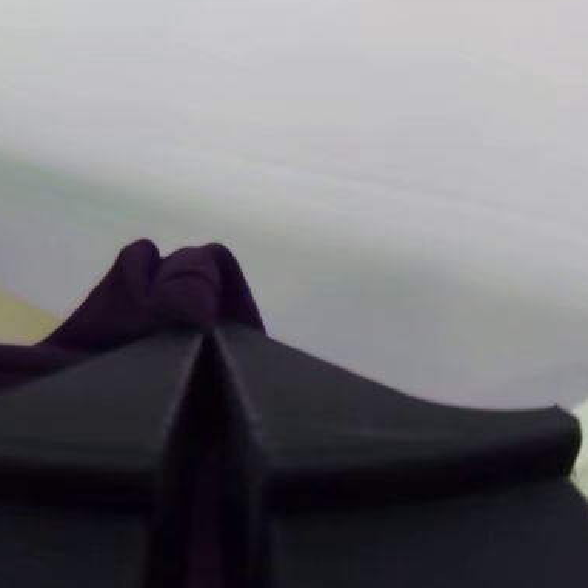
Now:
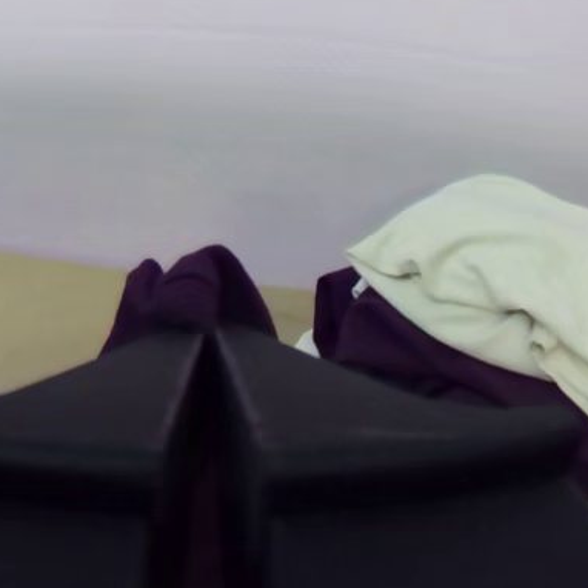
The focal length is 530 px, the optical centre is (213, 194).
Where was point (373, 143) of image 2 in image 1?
[542, 326]
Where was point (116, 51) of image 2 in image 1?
[336, 216]
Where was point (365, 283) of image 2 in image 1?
hidden
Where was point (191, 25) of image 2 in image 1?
[408, 205]
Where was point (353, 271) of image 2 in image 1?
hidden
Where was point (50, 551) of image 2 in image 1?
on the gripper
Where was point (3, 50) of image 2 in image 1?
[227, 192]
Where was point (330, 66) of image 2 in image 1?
[521, 258]
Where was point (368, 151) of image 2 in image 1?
[537, 332]
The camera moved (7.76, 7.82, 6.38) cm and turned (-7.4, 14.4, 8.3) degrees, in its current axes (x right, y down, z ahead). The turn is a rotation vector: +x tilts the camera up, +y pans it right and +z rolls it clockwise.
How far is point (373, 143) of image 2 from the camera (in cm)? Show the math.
In image 1: (542, 326)
Lens distortion: too large to triangulate
Depth by eye: about 48.3 cm
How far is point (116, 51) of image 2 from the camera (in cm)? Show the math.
In image 1: (336, 216)
Lens distortion: too large to triangulate
Depth by eye: about 47.6 cm
